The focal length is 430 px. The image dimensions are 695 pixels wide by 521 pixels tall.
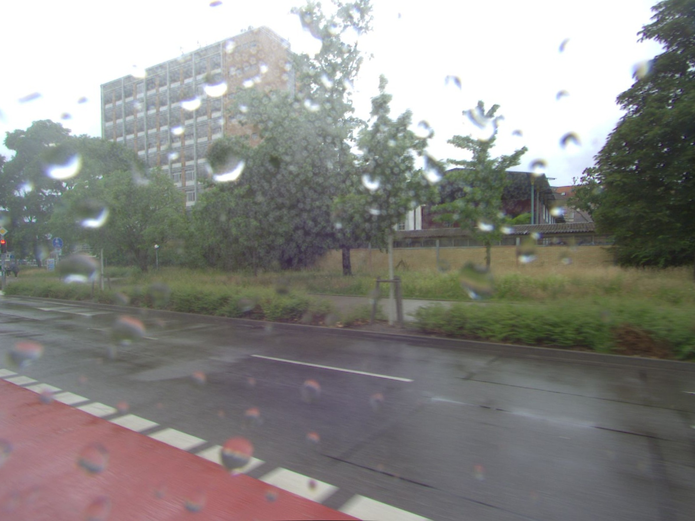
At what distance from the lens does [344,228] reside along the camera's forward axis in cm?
2158

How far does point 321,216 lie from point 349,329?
41.3ft

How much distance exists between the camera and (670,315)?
24.4 ft

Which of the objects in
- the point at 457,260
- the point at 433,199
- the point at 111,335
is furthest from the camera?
the point at 457,260

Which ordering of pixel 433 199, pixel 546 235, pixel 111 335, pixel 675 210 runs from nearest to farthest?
pixel 111 335, pixel 433 199, pixel 675 210, pixel 546 235

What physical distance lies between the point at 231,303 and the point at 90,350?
5205 millimetres

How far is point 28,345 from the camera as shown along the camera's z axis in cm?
803

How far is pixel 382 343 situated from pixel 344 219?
13284 mm

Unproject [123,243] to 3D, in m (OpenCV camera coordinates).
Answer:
(-18.88, -1.40, 34.94)

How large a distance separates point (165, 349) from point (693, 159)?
57.0ft

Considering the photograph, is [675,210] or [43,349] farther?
[675,210]

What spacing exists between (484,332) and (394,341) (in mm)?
1862

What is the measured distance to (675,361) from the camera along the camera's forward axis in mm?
6984

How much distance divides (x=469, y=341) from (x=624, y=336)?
2555 mm

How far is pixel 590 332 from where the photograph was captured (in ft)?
25.3

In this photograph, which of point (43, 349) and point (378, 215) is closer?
point (43, 349)

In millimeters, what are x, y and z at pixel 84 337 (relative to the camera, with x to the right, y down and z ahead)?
(-5855, 1638, 9146)

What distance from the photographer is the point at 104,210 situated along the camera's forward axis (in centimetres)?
1780

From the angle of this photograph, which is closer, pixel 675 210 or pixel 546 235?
pixel 675 210

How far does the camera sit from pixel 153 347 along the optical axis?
313 inches

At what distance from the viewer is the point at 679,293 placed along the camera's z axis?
13.0 meters

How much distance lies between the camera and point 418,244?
3160 cm

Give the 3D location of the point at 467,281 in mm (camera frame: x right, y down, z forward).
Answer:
(4513, 791, 16453)
